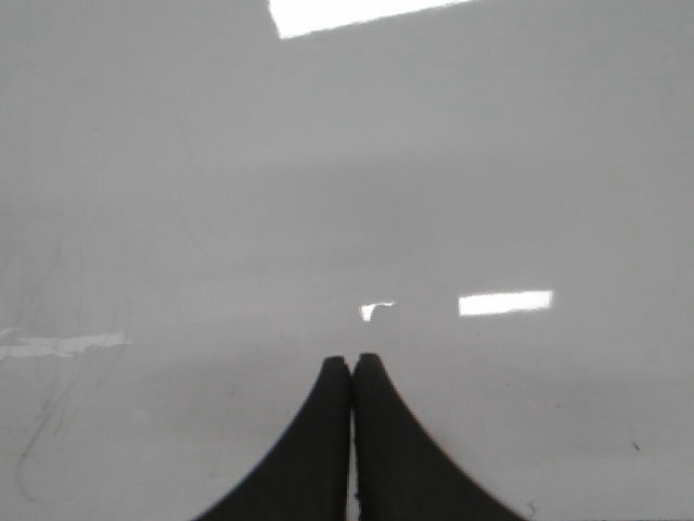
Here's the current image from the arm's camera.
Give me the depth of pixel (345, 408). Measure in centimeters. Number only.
8.9
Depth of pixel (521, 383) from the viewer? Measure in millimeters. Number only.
185
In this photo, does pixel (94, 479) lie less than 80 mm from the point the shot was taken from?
No.
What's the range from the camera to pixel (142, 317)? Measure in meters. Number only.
0.201
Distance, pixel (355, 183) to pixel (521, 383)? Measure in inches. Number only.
3.6
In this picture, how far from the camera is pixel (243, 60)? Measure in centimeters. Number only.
20.0
